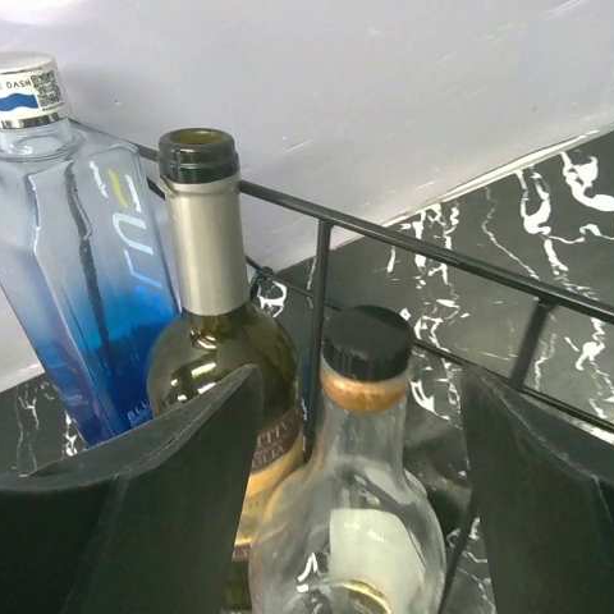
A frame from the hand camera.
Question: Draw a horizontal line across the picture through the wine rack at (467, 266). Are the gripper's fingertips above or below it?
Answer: Below.

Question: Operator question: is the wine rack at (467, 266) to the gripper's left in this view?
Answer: No.

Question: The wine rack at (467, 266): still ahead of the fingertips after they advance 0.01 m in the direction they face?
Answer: Yes.

